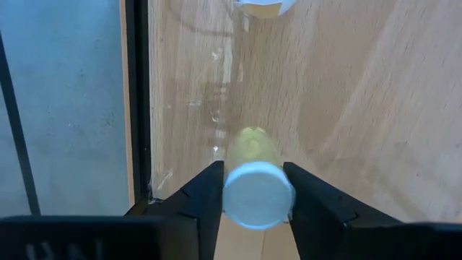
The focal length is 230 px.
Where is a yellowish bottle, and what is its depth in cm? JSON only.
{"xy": [258, 195], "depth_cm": 8.7}
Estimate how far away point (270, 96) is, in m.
0.14
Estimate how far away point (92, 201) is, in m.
1.38
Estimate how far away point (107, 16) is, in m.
1.05
